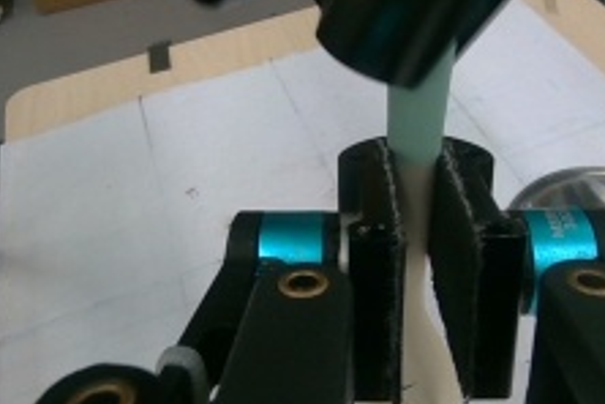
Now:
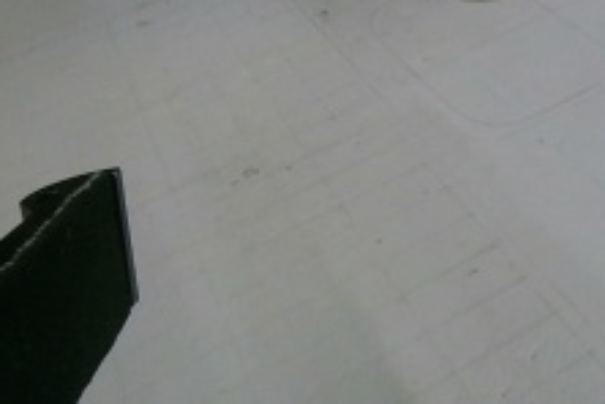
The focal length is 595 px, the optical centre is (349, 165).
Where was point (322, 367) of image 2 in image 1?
out of view
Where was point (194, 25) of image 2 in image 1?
hidden
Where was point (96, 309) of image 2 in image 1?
on the gripper
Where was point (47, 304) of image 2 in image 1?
on the gripper
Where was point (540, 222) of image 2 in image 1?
out of view
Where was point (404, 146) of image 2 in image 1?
out of view
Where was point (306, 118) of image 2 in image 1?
out of view
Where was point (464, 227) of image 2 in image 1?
out of view
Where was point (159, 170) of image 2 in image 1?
out of view
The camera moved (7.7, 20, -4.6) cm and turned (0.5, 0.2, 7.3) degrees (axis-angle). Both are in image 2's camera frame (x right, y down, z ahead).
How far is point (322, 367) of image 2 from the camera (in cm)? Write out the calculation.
Match in image 1: out of view, so can't triangulate
Depth by eye ≈ 23.3 cm
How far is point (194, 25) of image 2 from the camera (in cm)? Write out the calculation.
Match in image 1: hidden, so can't triangulate
Depth by eye ≈ 41.8 cm
